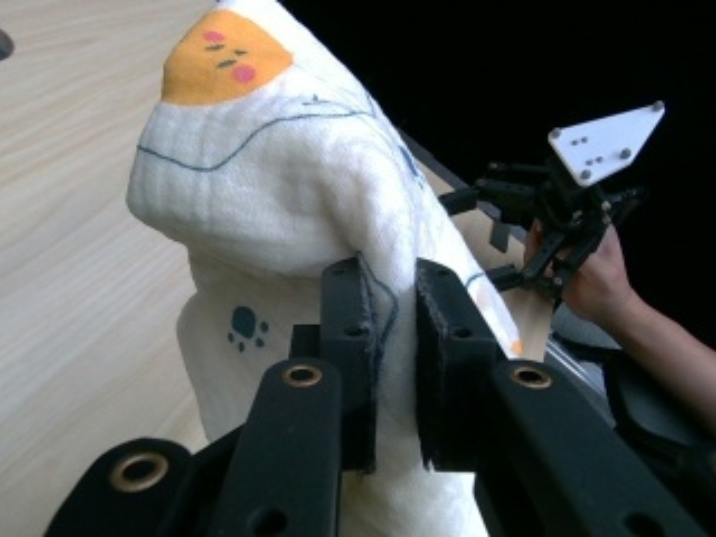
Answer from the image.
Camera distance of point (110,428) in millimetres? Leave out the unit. 250
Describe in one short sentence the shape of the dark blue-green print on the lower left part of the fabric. It is shaped like an animal's paw print.
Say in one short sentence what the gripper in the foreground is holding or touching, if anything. The gripper is holding a white cloth with a printed pattern between its black jaws.
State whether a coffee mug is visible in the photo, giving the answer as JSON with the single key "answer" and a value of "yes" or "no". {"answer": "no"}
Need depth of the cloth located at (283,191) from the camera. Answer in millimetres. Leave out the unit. 109
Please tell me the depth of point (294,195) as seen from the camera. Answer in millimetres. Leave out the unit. 109
